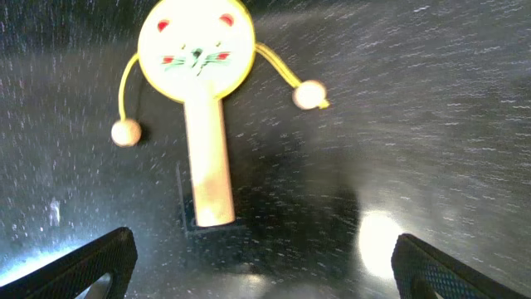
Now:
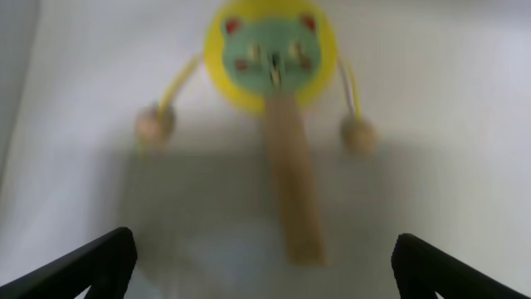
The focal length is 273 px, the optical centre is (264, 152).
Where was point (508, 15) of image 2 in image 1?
out of view
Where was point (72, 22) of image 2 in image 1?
out of view
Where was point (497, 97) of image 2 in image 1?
out of view
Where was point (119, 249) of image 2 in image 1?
on the gripper
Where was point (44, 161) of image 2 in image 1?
out of view
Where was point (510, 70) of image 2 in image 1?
out of view
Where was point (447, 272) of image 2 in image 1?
on the gripper
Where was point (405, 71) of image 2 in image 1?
out of view
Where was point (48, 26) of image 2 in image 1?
out of view
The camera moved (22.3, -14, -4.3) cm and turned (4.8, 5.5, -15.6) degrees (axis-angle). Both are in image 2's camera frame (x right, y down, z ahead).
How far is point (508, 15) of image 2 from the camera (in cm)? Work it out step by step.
Same point in image 1: out of view, so can't triangulate
Depth by eye ≈ 12.3 cm
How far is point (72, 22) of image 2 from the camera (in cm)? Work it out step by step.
Same point in image 1: out of view, so can't triangulate
Depth by eye ≈ 10.6 cm
